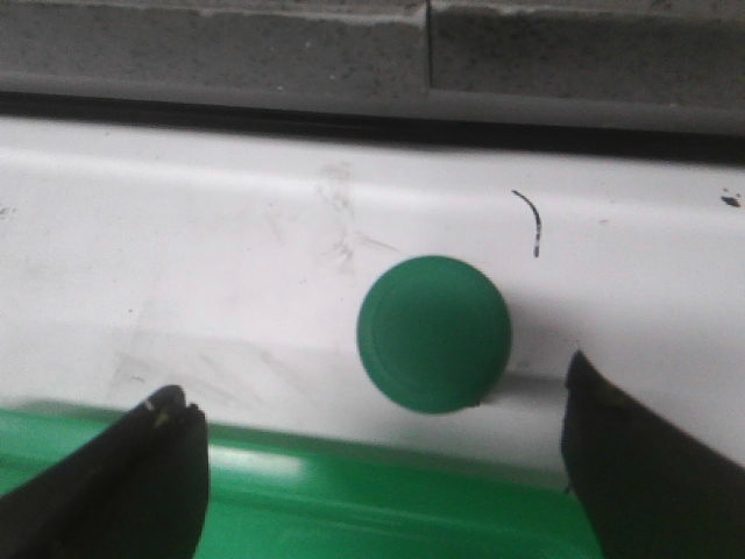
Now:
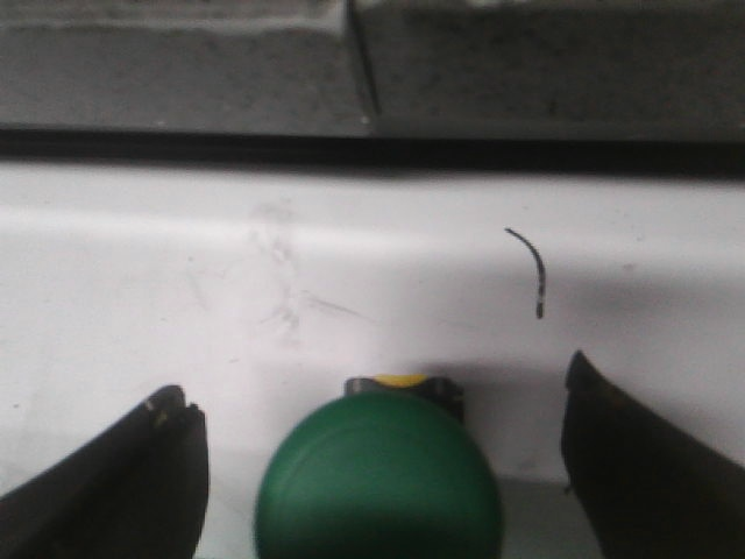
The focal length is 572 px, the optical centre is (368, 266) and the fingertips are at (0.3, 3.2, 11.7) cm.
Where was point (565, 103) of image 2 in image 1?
[554, 83]
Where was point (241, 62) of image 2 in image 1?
[355, 43]
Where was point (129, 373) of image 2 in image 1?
[222, 288]
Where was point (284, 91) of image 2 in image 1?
[377, 65]
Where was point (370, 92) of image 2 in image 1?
[429, 69]
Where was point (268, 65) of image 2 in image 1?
[372, 46]
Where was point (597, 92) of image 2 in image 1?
[575, 76]
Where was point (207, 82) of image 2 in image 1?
[326, 57]
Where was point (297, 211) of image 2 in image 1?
[353, 172]
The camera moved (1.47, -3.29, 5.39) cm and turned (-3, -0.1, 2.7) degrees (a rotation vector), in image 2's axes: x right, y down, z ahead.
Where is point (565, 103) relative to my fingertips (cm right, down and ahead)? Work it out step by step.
In image 1: (554, 83)
Lens distortion: small
Corrected for the turn = (554, 83) rotated by (3, 0.1, -2.7) degrees = (549, 40)
Disparity in y = 40 − 103 = -63 px
Pixels from centre = 40 − 266 = -226 px
Depth = (focal length × move down − pixels from centre × move ahead) / disparity = (572 × (-3.29) − (-226) × 5.39) / (-63) = (-1881.88 − (-1218.14)) / (-63) = -663.74 / (-63) = 10.5 cm
Right of the camera = (x − centre x) × depth / focal length = (565 − 368) × 10.5 / 572 = 3.6 cm
Down from the camera = (y − centre y) × depth / focal length = (103 − 266) × 10.5 / 572 = -3.0 cm
Offset = (right, down, depth) − fingertips = (3.6, -3.0, 10.5) − (0.3, 3.2, 11.7) = (3.3, -6.2, -1.2) cm
If I closed now, would that point be between the fingertips? no
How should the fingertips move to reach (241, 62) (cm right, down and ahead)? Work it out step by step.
In image 1: (355, 43)
Lens distortion: small
Corrected for the turn = (355, 43) rotated by (3, 0.1, -2.7) degrees = (344, 9)
Disparity in x = 344 − 241 = 103 px
Pixels from centre = 344 − 368 = -24 px
Depth = (focal length × move right − pixels from centre × move ahead) / disparity = (572 × 1.47 − (-24) × 5.39) / 103 = (840.84 − (-129.36)) / 103 = 970.2 / 103 = 9.4 cm
Right of the camera = (x − centre x) × depth / focal length = (241 − 368) × 9.4 / 572 = -2.1 cm
Down from the camera = (y − centre y) × depth / focal length = (62 − 266) × 9.4 / 572 = -3.4 cm
Offset = (right, down, depth) − fingertips = (-2.1, -3.4, 9.4) − (0.3, 3.2, 11.7) = (-2.4, -6.6, -2.3) cm
If I closed now, would that point be between the fingertips? no
